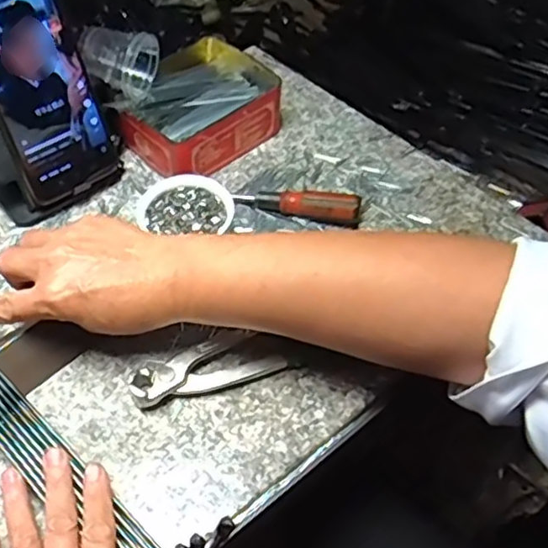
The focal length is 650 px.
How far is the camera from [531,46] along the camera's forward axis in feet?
1.935

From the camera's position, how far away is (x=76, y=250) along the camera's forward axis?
390 millimetres

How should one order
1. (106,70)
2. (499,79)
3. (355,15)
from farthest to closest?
(355,15), (499,79), (106,70)

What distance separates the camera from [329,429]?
0.414 metres

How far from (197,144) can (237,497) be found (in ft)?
0.931

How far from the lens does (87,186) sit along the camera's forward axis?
1.712 ft

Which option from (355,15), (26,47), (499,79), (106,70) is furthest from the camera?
(355,15)

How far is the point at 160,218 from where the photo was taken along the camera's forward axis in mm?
503

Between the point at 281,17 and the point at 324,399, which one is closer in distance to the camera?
the point at 324,399

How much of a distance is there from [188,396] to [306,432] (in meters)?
0.080

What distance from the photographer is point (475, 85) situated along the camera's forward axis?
61.2 centimetres

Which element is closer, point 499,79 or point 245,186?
point 245,186

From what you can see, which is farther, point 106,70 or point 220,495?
point 106,70

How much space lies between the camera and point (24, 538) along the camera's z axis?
0.337 metres

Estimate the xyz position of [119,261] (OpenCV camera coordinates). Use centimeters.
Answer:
(-9.6, -0.7, 39.1)

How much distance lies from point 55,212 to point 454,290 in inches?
12.90

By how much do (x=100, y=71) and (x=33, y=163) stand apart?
0.374ft

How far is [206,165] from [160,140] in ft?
0.160

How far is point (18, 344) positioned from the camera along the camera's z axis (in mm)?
420

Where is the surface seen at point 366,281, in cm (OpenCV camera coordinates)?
(4.8, 0.5, 35.9)

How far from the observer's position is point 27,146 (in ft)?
1.594

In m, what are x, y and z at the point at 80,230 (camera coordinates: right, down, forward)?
(-0.124, -0.027, 0.403)

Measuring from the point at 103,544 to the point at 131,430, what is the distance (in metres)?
0.085
